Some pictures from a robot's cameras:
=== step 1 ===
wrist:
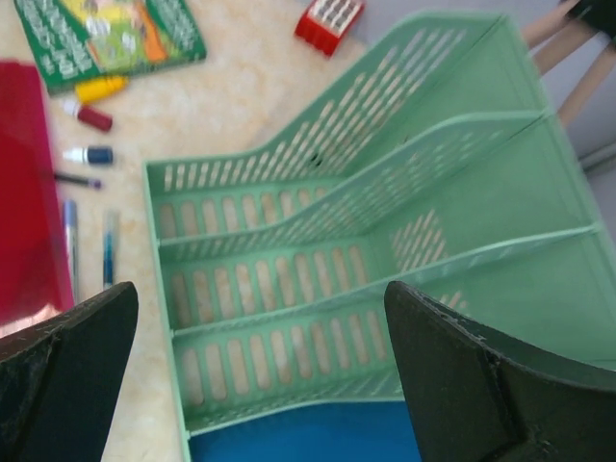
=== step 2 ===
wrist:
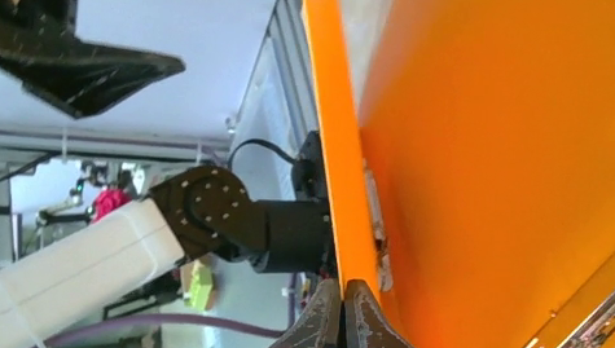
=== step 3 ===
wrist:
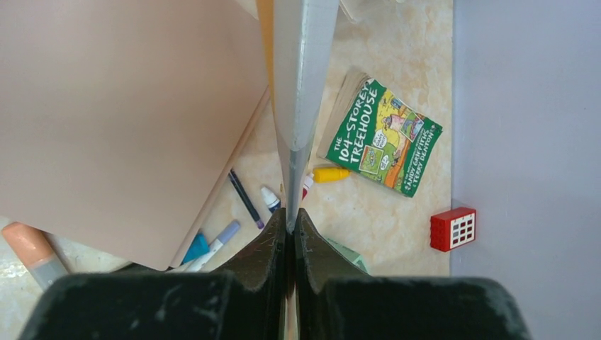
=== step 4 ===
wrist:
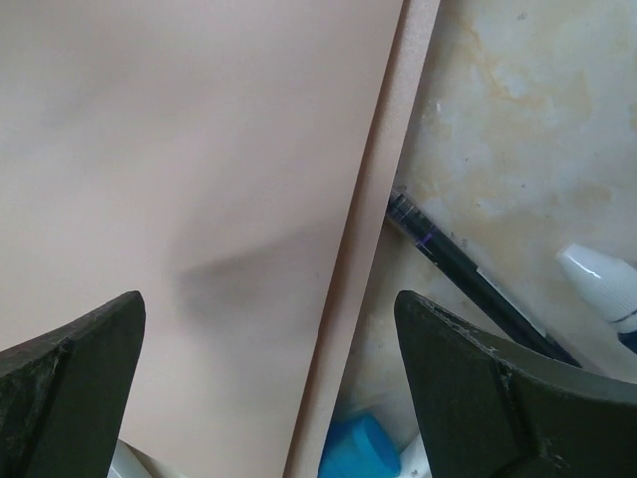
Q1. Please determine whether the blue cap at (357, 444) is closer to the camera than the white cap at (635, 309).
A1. No.

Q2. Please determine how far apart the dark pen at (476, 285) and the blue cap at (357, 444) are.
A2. About 7.7cm.

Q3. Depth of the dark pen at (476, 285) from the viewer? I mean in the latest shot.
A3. About 14.9cm.

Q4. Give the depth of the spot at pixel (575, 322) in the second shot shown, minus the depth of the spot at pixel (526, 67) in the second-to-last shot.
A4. -26.1cm.

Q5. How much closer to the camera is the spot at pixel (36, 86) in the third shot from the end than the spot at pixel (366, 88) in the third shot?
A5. 6.2cm.

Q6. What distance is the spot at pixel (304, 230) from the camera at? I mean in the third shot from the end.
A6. About 46.2cm.

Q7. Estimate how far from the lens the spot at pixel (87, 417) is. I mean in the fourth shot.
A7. About 9.7cm.

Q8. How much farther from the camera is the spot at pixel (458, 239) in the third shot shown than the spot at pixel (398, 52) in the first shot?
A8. 26.1cm.

